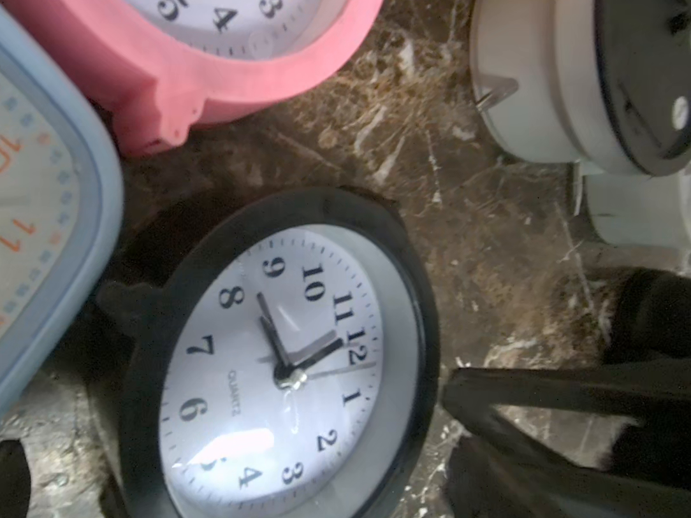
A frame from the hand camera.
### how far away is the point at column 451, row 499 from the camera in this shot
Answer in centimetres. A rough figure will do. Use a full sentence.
As far as I can tell, the point at column 451, row 499 is 11 centimeters from the camera.

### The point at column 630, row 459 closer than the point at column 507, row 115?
yep

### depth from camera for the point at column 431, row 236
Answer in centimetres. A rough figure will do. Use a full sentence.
In camera coordinates, the point at column 431, row 236 has a depth of 21 centimeters.

